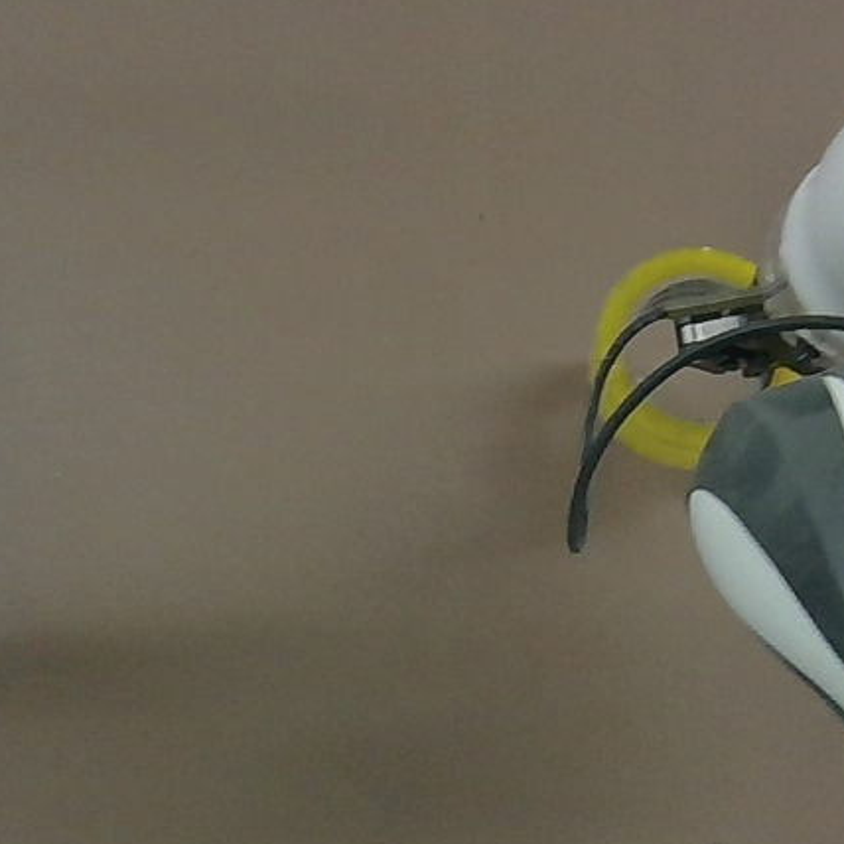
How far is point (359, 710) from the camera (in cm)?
84.3
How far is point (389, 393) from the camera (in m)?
0.867
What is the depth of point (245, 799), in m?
0.839
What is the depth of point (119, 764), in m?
0.843
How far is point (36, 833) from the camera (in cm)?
83.9
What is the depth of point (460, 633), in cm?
84.8
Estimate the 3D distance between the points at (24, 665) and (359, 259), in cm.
33.5
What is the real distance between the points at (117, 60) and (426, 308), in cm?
26.3
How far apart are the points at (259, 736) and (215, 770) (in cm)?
3.4
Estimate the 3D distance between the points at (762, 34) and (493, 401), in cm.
30.1
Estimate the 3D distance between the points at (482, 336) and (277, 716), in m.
0.275
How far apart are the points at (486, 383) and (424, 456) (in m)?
0.063
